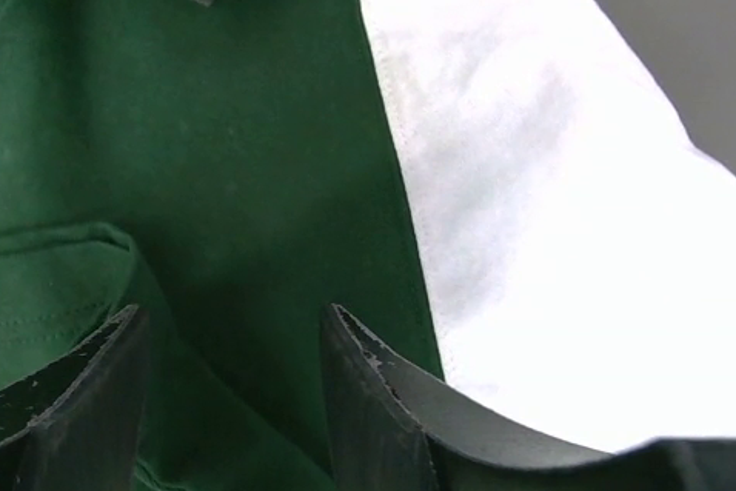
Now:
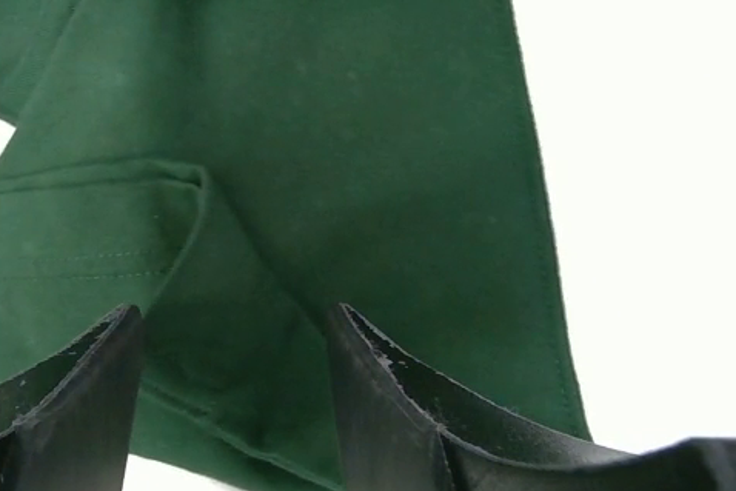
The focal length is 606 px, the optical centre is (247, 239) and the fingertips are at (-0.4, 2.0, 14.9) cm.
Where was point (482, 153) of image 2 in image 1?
[355, 199]
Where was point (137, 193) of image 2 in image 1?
[32, 262]
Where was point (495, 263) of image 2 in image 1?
[372, 303]
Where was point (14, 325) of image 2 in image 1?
out of view
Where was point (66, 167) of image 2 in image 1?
out of view
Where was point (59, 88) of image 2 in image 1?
out of view
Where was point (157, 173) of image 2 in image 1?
[50, 241]
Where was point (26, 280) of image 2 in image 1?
out of view
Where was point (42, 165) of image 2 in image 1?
out of view
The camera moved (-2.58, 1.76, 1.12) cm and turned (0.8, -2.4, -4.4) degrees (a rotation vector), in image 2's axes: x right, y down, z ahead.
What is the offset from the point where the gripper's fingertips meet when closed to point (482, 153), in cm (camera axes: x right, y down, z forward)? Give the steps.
Match in image 1: (355, 199)
Lens distortion: small
Corrected for the turn = (355, 199) rotated by (-0.8, 2.4, 4.4) degrees = (384, 217)
Parallax in x = 384 - 482 = -98 px
Pixels from centre = 384 - 247 = 137 px
Depth = (focal length × move right - pixels from centre × move ahead) / parallax = (606 × (-2.58) - 137 × 1.12) / (-98) = (-1563.48 - 153.44) / (-98) = -1716.92 / (-98) = 17.5 cm
Right of the camera = (x - centre x) × depth / focal length = (482 - 247) × 17.5 / 606 = 6.8 cm
Down from the camera = (y - centre y) × depth / focal length = (153 - 239) × 17.5 / 606 = -2.5 cm
From the fingertips = (right, down, depth) - fingertips = (6.8, -2.5, 17.5) - (-0.4, 2.0, 14.9) = (7.2, -4.5, 2.6) cm
If I closed now, would that point be between the fingertips? no
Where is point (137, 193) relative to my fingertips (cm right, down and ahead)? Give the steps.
Match in image 1: (32, 262)
Lens distortion: small
Corrected for the turn = (32, 262) rotated by (-0.8, 2.4, 4.4) degrees = (59, 255)
Parallax in x = 59 - 137 = -78 px
Pixels from centre = 59 - 247 = -188 px
Depth = (focal length × move right - pixels from centre × move ahead) / parallax = (606 × (-2.58) - (-188) × 1.12) / (-78) = (-1563.48 - (-210.56)) / (-78) = -1352.92 / (-78) = 17.3 cm
Right of the camera = (x - centre x) × depth / focal length = (137 - 247) × 17.3 / 606 = -3.1 cm
Down from the camera = (y - centre y) × depth / focal length = (193 - 239) × 17.3 / 606 = -1.3 cm
From the fingertips = (right, down, depth) - fingertips = (-3.1, -1.3, 17.3) - (-0.4, 2.0, 14.9) = (-2.7, -3.3, 2.4) cm
If I closed now, would that point be between the fingertips? no
